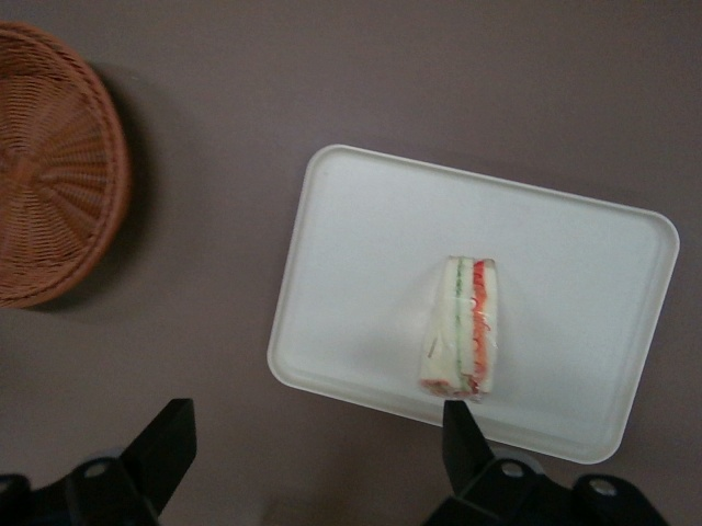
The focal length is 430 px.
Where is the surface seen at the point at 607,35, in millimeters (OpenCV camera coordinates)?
(249, -230, 416)

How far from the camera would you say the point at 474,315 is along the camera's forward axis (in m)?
0.392

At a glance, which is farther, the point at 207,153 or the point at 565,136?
the point at 207,153

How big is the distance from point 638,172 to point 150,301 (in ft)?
1.768

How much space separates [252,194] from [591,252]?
361 mm

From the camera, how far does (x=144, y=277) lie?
0.486 metres

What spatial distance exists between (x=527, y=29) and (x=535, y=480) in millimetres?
455

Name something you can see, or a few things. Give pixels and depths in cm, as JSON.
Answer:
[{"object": "cream tray", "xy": [362, 242], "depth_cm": 45.6}, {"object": "sandwich", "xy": [462, 326], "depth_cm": 38.6}, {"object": "reddish-brown basket", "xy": [49, 181], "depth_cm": 47.4}]

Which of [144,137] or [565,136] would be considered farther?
[144,137]

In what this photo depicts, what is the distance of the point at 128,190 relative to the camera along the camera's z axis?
431 millimetres

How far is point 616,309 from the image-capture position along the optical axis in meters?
0.432

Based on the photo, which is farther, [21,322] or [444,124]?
[21,322]

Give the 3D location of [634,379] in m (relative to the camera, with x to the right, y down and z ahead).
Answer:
(0.288, 0.114, 0.434)

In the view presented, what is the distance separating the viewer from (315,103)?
45.3cm

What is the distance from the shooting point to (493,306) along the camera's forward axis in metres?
0.396

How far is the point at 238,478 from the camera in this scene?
491 mm

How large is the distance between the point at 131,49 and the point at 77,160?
137mm

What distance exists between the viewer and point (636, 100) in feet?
1.369
